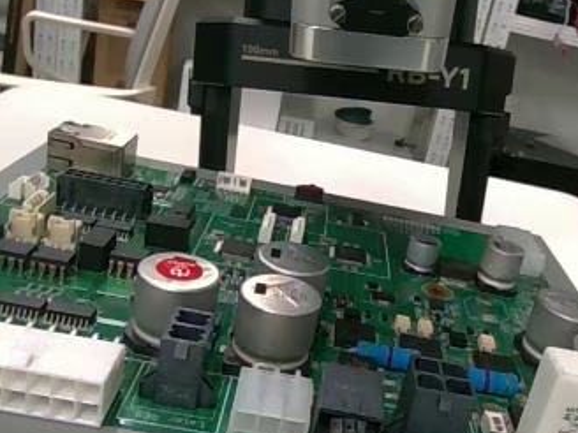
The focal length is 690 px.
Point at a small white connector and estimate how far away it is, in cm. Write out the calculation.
Location: (277, 416)
Edge pixels: (232, 408), (309, 420)
Size in pixels = sqrt((309 - 232)^2 + (420 - 408)^2) = 78 px
Physical size ≈ 1.4 cm
Distance = focal length * physical size / size in pixels = 690 * 1.4 / 78 = 12.4 cm
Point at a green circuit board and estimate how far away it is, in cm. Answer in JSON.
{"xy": [381, 287], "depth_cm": 20.6}
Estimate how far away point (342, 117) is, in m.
2.81
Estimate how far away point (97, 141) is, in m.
0.23
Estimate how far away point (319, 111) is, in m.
2.75
